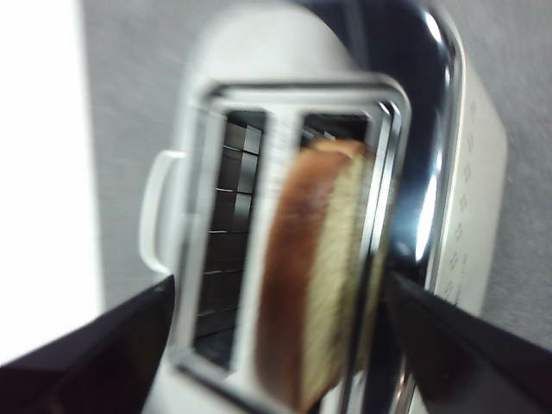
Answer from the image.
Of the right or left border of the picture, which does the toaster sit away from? left
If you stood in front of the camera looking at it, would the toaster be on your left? yes
